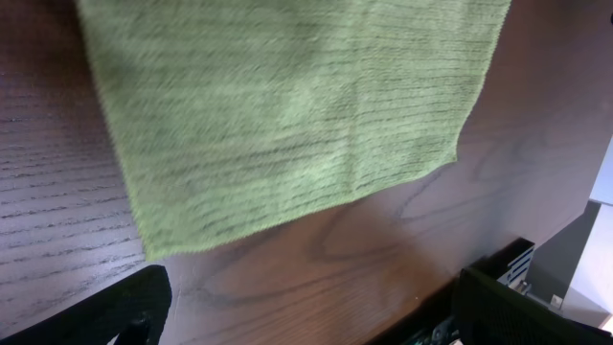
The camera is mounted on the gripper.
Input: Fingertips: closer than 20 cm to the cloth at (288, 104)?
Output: yes
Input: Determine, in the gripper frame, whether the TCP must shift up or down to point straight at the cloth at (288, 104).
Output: up
